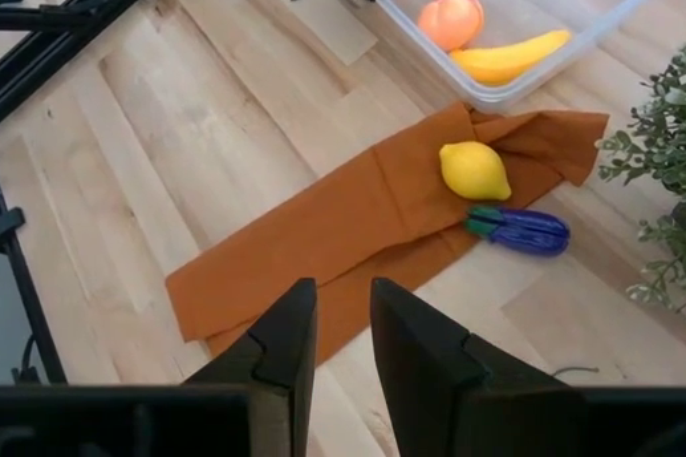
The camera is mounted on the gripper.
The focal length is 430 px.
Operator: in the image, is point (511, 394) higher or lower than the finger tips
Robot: lower
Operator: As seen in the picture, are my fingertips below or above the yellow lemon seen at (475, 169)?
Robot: below
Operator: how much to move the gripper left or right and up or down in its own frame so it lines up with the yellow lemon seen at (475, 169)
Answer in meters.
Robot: right by 0.120 m, down by 0.023 m
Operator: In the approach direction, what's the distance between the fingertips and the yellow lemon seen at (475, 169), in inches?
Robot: ~9.2 in
